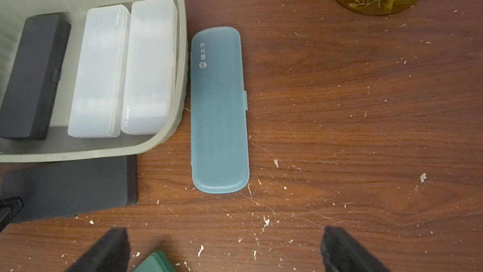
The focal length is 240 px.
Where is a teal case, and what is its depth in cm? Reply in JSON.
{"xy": [219, 154], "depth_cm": 31.1}
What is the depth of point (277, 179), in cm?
30.8
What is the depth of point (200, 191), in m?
0.322
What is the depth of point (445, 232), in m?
0.264
